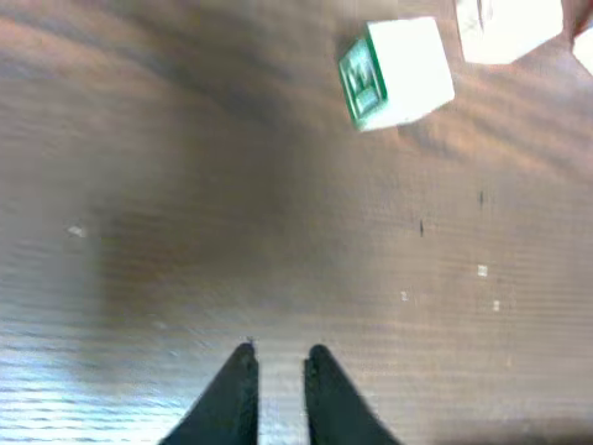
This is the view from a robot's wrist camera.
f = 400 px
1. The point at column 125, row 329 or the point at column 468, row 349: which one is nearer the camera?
The point at column 125, row 329.
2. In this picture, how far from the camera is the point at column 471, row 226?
Roughly 194 mm.
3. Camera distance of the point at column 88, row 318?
Roughly 136 mm.
